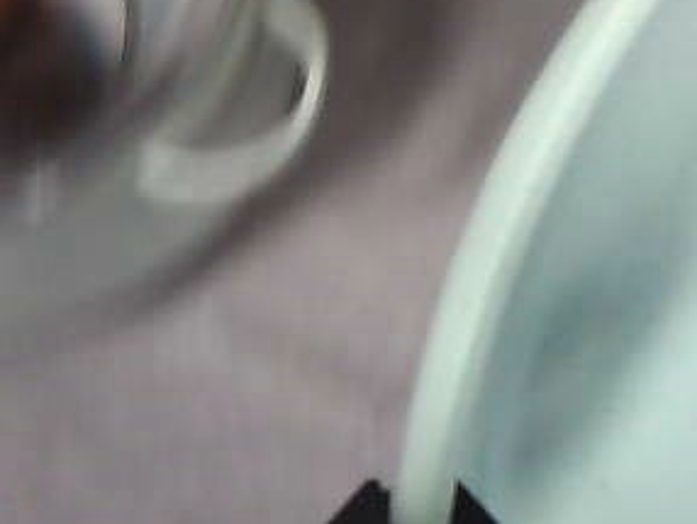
The spot at pixel (171, 486) lies at roughly 41.9 cm from the camera.
Looking through the camera, the spot at pixel (559, 408) is about 13.7 cm away.
From where the picture was taken, the spot at pixel (435, 203) is about 44.5 cm away.
The distance from the camera to the spot at pixel (547, 35) is 46.1 cm.
Depth-wise, of the spot at pixel (600, 103) and the spot at pixel (166, 59), the nearer is the spot at pixel (600, 103).
In camera coordinates, the spot at pixel (108, 495) has a depth of 42.0 cm.
From the spot at pixel (108, 495) to the spot at pixel (435, 203) it is 16.9 cm.
